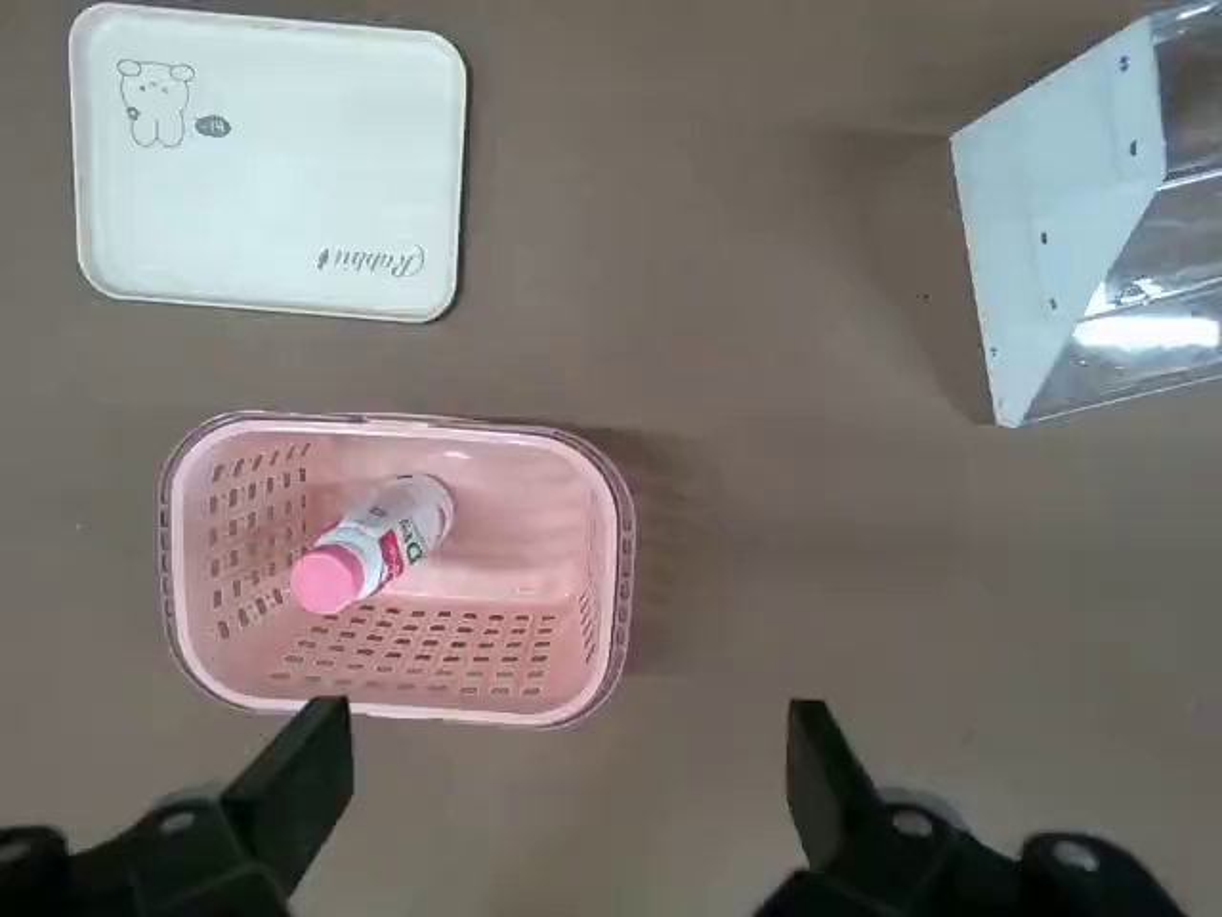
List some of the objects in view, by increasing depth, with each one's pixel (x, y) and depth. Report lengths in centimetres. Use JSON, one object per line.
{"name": "white bottle with pink cap", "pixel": [405, 518], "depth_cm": 52.0}
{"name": "white rectangular tray", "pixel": [222, 159], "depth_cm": 59.0}
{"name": "pink plastic basket", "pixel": [520, 618], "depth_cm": 62.7}

